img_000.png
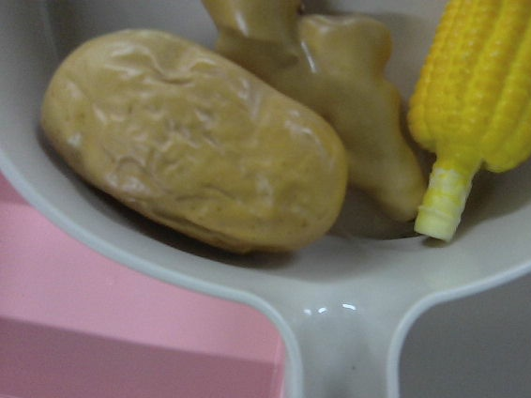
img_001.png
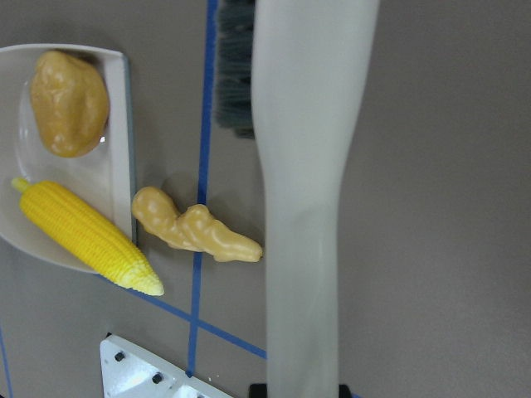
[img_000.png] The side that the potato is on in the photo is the left.
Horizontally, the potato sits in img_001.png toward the left.
